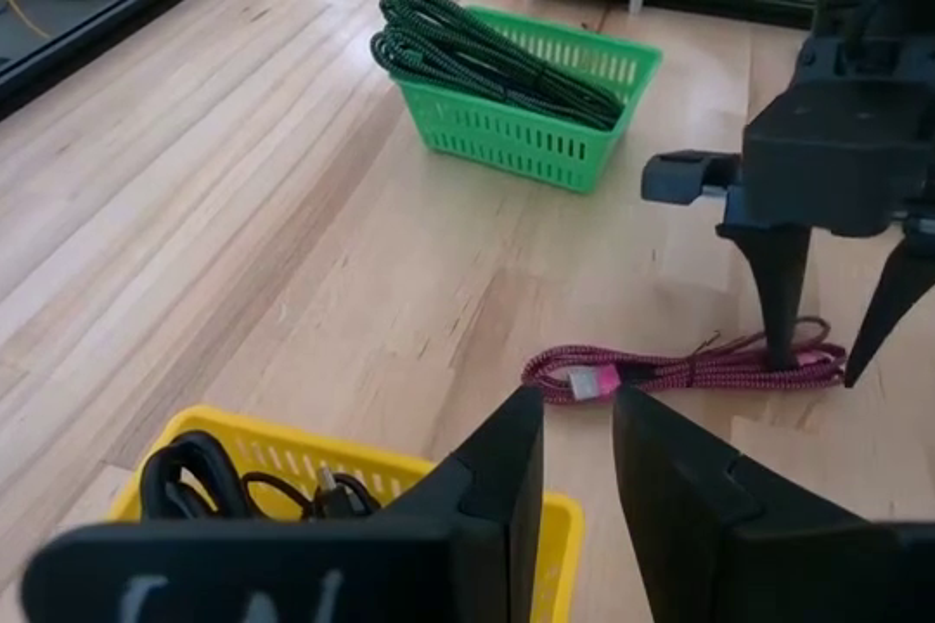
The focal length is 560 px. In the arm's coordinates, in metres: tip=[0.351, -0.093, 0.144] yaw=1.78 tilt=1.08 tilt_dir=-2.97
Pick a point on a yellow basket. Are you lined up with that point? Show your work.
Yellow basket: pixel (270, 449)
Going straight down, the gripper lands at: (530, 614)
Offset right in the image ~ -0.099 m
Offset up in the image ~ 0.040 m
Image right, in the arm's axes = (cos(yaw), sin(yaw)) = (cos(1.78), sin(1.78)) = (-0.208, 0.978)
Image up, in the arm's axes = (-sin(yaw), cos(yaw)) = (-0.978, -0.208)
Move = offset right * image right + offset up * image up = -0.099 * (-0.208, 0.978) + 0.040 * (-0.978, -0.208) = (-0.019, -0.105) m
New position = tip + move = (0.351, -0.093) + (-0.019, -0.105) = (0.332, -0.198) m
Length of the move = sqrt((-0.019)**2 + (-0.105)**2) = 0.107 m
Lined up (within 0.02 m)? 0.107 >= 0.02, so no
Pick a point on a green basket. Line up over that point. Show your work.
Green basket: pixel (535, 146)
Going straight down, the gripper lands at: (530, 614)
Offset right in the image ~ -0.002 m
Offset up in the image ~ 0.256 m
Image right, in the arm's axes = (cos(yaw), sin(yaw)) = (cos(1.78), sin(1.78)) = (-0.208, 0.978)
Image up, in the arm's axes = (-sin(yaw), cos(yaw)) = (-0.978, -0.208)
Move = offset right * image right + offset up * image up = -0.002 * (-0.208, 0.978) + 0.256 * (-0.978, -0.208) = (-0.250, -0.055) m
New position = tip + move = (0.351, -0.093) + (-0.250, -0.055) = (0.101, -0.148) m
Length of the move = sqrt((-0.250)**2 + (-0.055)**2) = 0.256 m
Lined up to begin with (within 0.02 m)? 0.256 >= 0.02, so no
